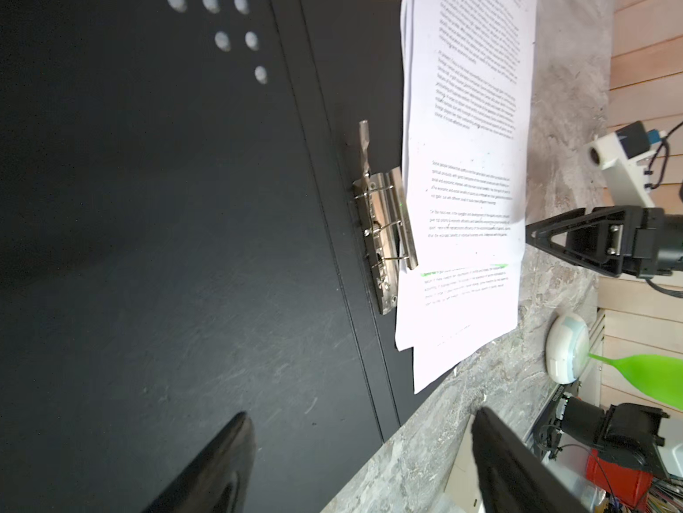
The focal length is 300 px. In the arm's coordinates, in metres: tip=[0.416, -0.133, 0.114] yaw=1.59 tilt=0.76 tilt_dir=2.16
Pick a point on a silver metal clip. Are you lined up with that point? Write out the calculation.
Silver metal clip: at (378, 190)
Where the gripper would land if lowered vertically: (251, 339)
Error right in the picture ≈ 0.082 m
Error up in the picture ≈ 0.083 m
Picture right, in the arm's axes = (cos(yaw), sin(yaw)) = (cos(1.59), sin(1.59)) = (-0.019, 1.000)
Picture up, in the arm's axes = (-sin(yaw), cos(yaw)) = (-1.000, -0.019)
Move = error right × picture right + error up × picture up = 0.082 × (-0.019, 1.000) + 0.083 × (-1.000, -0.019) = (-0.085, 0.080) m
Goal = tip + move = (0.416, -0.133) + (-0.085, 0.080) = (0.331, -0.053) m
Length of the move = √((-0.085)² + 0.080²) = 0.117 m
Lined up (within 0.02 m)? 0.117 ≥ 0.02, so no
